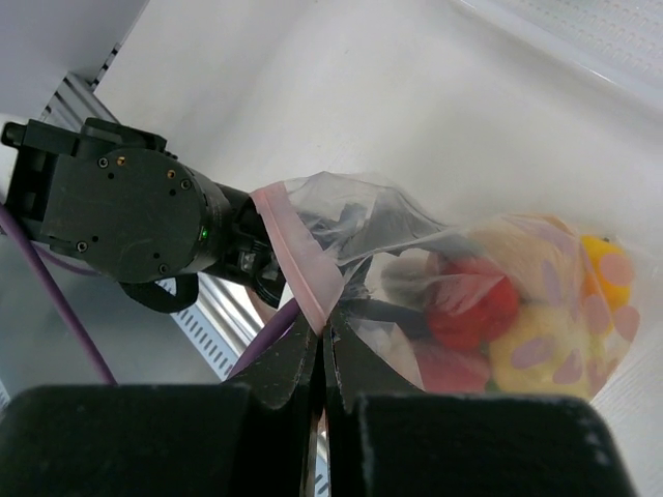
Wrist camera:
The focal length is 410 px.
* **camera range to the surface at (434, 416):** 3.3 cm
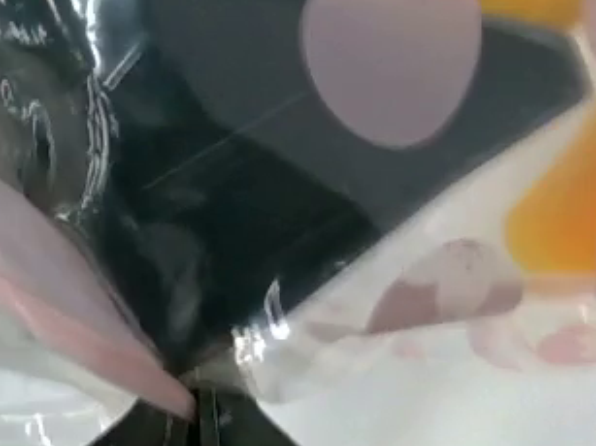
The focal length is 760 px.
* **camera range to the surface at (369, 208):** 13.3 cm
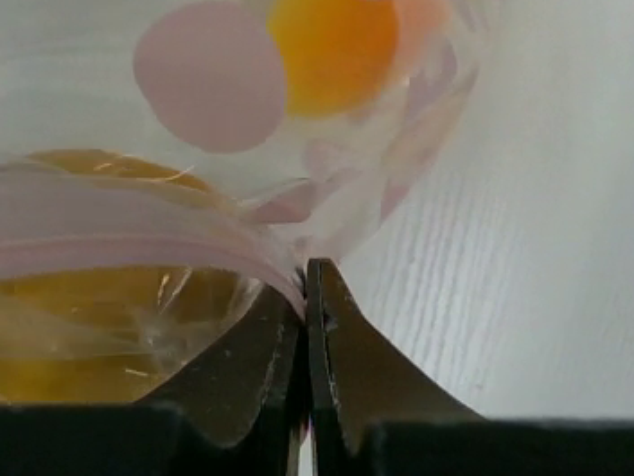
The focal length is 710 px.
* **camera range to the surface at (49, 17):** 30.6 cm
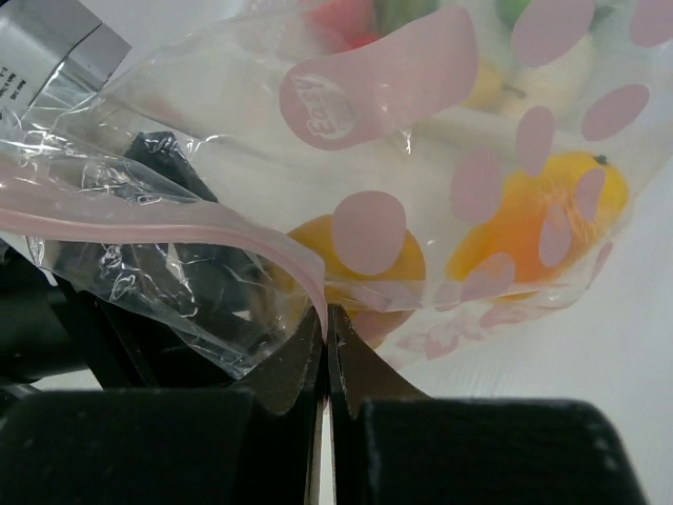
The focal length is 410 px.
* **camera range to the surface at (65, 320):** 13.4 cm
